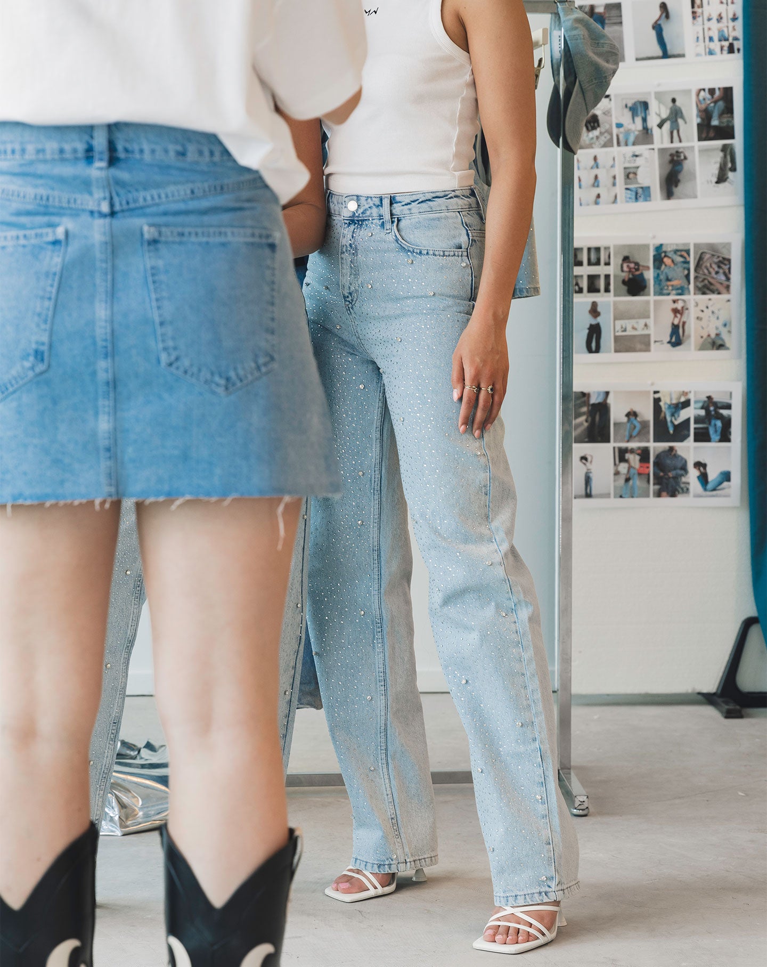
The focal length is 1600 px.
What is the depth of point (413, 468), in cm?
249.8
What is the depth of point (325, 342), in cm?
263.2
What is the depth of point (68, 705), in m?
1.81
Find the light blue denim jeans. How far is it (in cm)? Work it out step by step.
Position in the image: (376, 562)
Edge pixels: (372, 199), (434, 862)
Apparent size = sqrt((434 - 372)**2 + (862 - 199)**2) = 666 px
Real size ~ 104.2 cm
Distance = focal length * real size / apparent size = 1600 * 104.2 / 666 = 250.3 cm
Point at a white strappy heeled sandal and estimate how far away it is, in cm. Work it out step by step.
Position in the image: (520, 926)
Edge pixels: (471, 945), (563, 916)
Apparent size = sqrt((563 - 471)**2 + (945 - 916)**2) = 96 px
Real size ~ 14.8 cm
Distance = focal length * real size / apparent size = 1600 * 14.8 / 96 = 246.7 cm
